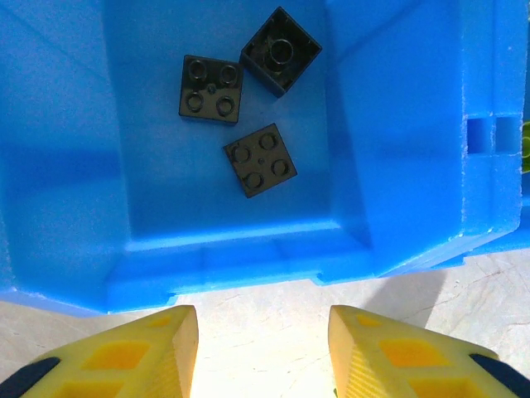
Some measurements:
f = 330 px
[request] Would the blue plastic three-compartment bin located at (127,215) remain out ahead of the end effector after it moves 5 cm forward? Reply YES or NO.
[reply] YES
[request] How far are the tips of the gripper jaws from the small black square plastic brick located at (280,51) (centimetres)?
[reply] 14.3 cm
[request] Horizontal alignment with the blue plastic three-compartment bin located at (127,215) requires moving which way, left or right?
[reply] Left
